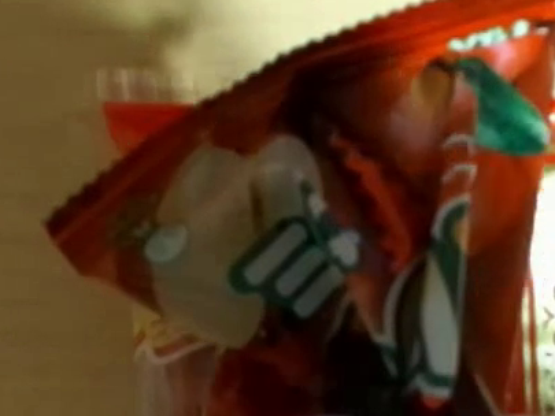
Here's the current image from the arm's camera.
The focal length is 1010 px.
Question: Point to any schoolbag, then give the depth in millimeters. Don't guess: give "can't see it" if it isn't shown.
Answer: can't see it

